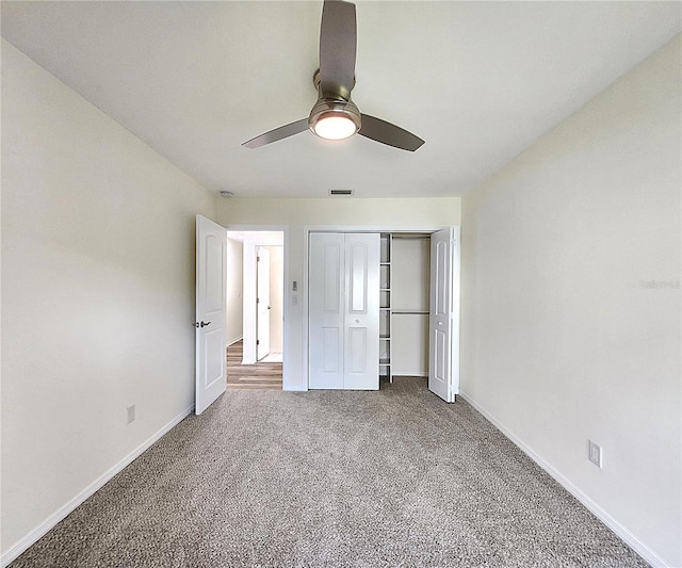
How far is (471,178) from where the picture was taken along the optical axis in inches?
123

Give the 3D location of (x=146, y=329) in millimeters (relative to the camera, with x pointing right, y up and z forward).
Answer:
(-1502, -354, 2486)

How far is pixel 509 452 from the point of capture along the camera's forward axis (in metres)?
2.44

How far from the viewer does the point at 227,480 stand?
209 cm

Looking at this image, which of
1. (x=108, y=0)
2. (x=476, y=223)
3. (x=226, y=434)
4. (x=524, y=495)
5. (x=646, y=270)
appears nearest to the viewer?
(x=108, y=0)

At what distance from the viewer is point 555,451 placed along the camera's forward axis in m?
2.11

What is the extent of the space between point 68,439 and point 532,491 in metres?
2.71

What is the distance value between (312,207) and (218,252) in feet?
3.93

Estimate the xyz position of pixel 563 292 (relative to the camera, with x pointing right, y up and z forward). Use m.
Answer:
(1.42, -0.05, 2.06)

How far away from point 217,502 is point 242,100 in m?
2.33

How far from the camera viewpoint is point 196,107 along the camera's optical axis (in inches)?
75.6

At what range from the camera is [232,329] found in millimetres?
7113

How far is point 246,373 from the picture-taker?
4.68m

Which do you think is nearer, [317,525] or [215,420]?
[317,525]

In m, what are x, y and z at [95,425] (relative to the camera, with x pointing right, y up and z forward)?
(-1.49, -0.86, 1.96)

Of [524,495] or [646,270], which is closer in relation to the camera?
[646,270]

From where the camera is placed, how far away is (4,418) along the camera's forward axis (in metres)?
1.43

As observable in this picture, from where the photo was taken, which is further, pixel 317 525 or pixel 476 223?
pixel 476 223

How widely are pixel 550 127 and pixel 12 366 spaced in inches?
129

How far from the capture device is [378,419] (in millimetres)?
3084

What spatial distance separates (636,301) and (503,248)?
4.28ft

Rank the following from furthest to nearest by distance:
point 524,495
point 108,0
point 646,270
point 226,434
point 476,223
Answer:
point 476,223 → point 226,434 → point 524,495 → point 646,270 → point 108,0

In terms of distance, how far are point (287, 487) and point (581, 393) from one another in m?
1.87
